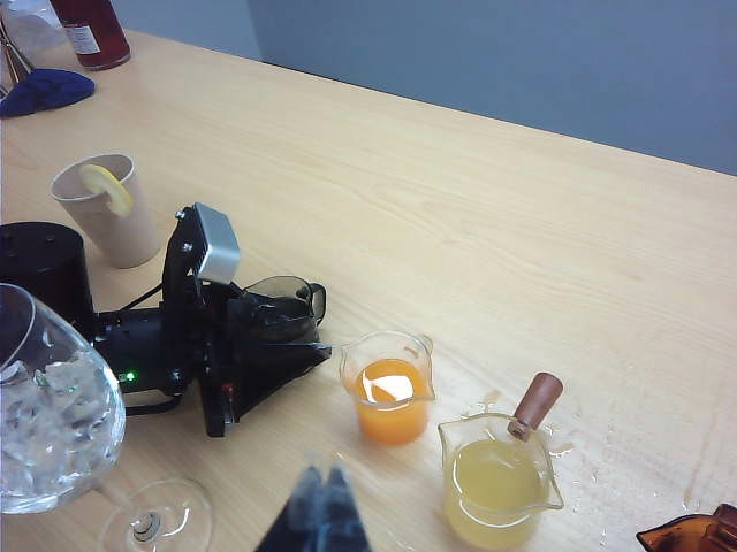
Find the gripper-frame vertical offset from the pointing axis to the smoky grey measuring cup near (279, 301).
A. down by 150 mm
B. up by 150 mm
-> A
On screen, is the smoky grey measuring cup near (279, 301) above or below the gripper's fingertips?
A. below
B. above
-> B
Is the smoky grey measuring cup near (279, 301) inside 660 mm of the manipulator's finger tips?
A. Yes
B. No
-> A
